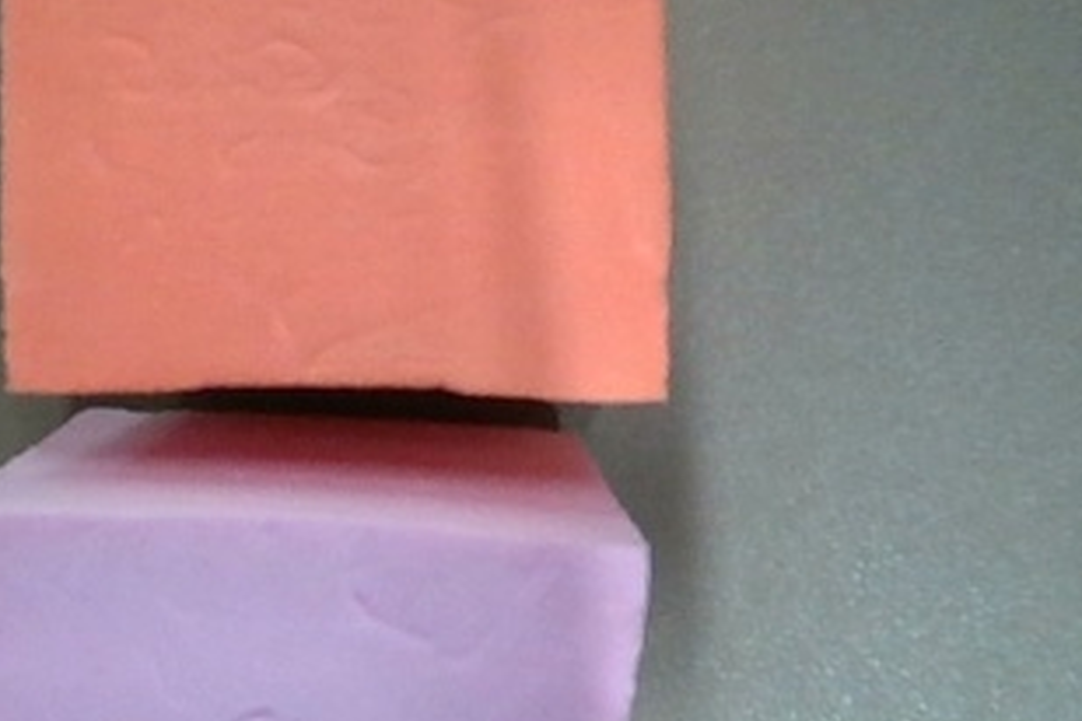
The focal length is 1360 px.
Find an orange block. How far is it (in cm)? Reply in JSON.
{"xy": [334, 19], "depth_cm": 12.3}
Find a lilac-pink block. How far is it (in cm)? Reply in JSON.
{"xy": [288, 680], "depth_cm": 11.2}
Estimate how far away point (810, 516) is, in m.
0.174
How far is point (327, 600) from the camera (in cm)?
11.1
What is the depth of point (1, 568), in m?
0.112
